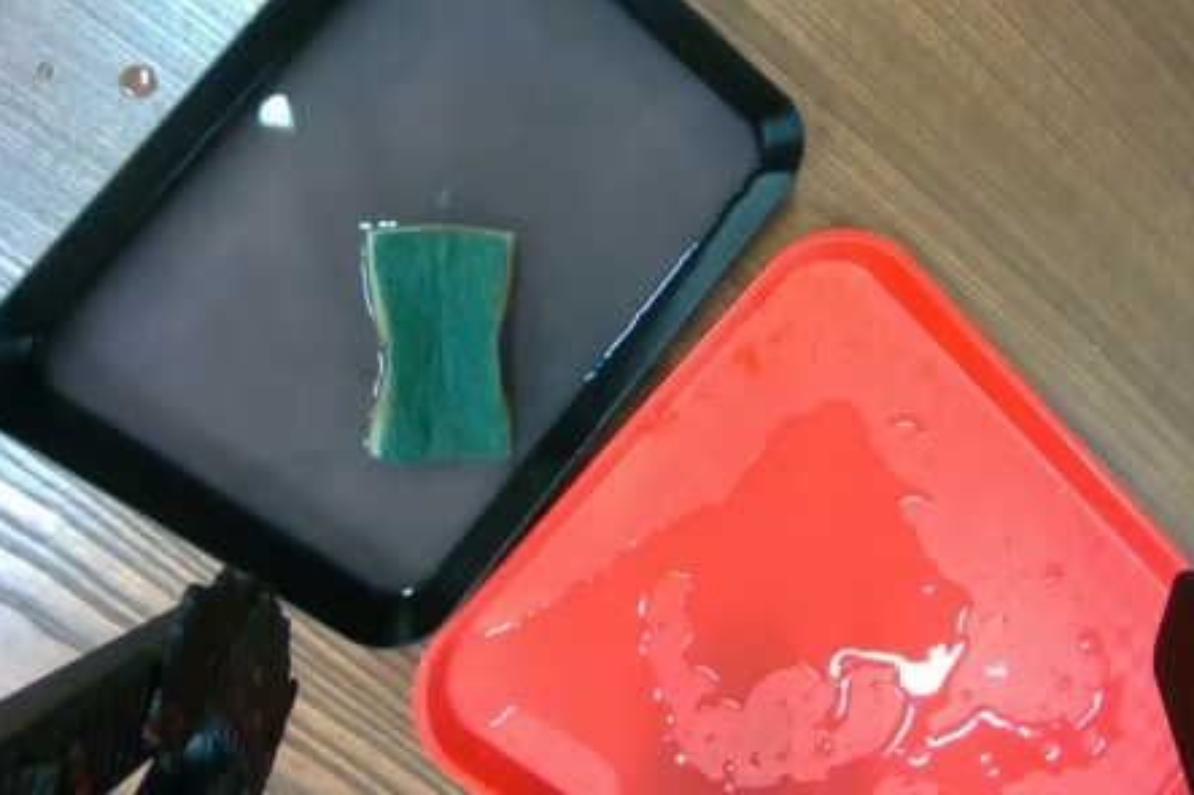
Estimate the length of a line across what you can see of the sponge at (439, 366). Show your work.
Physical size ≈ 9.3 cm
Edge pixels: (439, 225), (439, 459)
Apparent size = 459 - 225 = 234 px
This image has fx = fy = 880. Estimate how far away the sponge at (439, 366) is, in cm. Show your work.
Depth = focal length × physical size / apparent size = 880 × 9.3 / 234 = 35.0 cm
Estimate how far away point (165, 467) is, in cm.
33.3
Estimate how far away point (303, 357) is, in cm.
34.5
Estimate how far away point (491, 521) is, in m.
0.368
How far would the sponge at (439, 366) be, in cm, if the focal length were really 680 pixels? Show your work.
Depth = focal length × physical size / apparent size = 680 × 9.3 / 234 = 27.0 cm
